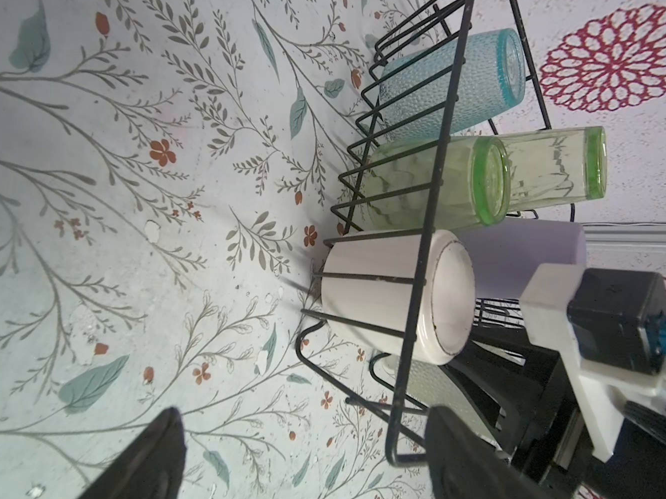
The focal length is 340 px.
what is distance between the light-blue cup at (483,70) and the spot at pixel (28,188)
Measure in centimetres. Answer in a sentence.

That's roughly 28.5 cm.

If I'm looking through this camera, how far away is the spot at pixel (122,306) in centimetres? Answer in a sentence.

The depth is 17.2 cm.

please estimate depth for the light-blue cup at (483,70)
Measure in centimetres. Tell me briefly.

Somewhere near 24.8 cm.

